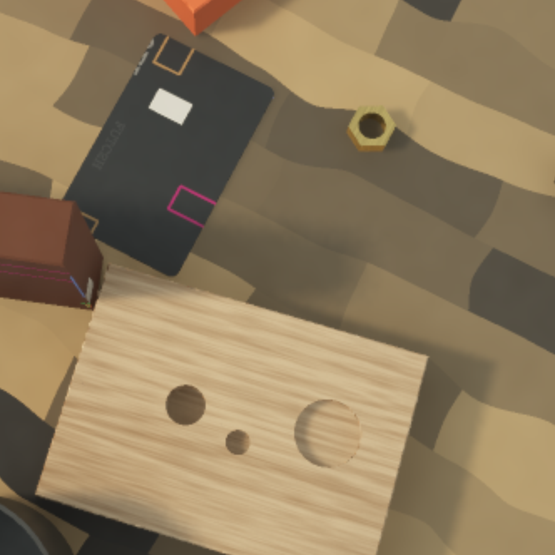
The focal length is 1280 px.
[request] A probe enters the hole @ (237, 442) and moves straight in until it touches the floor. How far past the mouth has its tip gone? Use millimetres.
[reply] 6 mm
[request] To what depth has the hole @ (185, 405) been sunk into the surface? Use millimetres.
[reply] 15 mm
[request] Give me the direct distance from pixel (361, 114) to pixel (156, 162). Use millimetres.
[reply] 82 mm
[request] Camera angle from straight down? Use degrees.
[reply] 10°
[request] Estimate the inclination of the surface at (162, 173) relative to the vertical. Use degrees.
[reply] 90°
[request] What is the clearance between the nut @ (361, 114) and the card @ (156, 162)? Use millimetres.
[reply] 32 mm
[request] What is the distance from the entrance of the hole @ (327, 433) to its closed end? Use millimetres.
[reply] 5 mm
